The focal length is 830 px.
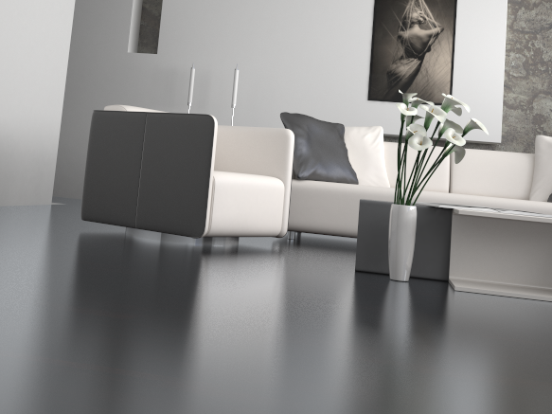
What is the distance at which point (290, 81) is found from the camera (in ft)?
25.7

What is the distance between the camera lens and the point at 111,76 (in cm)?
812

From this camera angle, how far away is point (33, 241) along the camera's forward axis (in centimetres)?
371

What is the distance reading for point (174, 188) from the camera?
13.9ft

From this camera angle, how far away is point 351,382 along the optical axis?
168cm

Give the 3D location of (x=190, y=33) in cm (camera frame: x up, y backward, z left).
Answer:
(168, -799, 83)

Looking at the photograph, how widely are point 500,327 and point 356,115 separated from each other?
208 inches

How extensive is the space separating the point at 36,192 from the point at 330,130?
7.84 feet

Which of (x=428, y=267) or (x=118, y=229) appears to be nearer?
(x=428, y=267)

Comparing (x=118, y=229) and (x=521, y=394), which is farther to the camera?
(x=118, y=229)

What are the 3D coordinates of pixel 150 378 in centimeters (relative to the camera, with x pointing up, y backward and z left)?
(-30, -154, 22)

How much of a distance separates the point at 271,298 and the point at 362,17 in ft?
18.0

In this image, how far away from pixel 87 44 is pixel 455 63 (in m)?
3.59

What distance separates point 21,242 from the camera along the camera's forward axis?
362 centimetres

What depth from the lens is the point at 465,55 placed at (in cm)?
758

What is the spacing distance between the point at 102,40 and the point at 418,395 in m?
7.08

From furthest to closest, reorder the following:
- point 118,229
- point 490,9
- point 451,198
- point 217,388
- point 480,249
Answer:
1. point 490,9
2. point 451,198
3. point 118,229
4. point 480,249
5. point 217,388

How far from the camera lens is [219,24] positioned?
7.94m

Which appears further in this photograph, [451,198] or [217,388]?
[451,198]

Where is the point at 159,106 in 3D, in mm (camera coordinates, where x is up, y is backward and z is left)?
(966, -8043, 1132)

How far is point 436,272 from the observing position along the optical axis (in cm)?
378

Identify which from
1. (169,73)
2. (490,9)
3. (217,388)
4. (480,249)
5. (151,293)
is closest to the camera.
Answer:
(217,388)

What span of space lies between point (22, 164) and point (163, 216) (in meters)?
2.31
